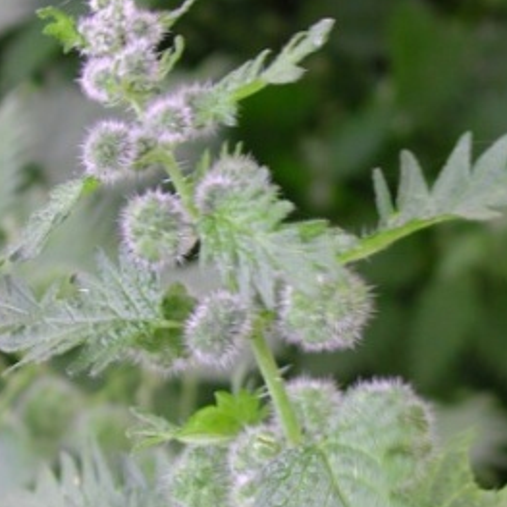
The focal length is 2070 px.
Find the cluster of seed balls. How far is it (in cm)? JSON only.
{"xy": [209, 197], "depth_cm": 21.3}
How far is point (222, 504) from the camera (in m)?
0.219
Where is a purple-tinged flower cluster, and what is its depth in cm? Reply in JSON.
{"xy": [118, 47], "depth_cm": 21.3}
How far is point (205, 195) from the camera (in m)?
0.213
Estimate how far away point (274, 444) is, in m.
0.218
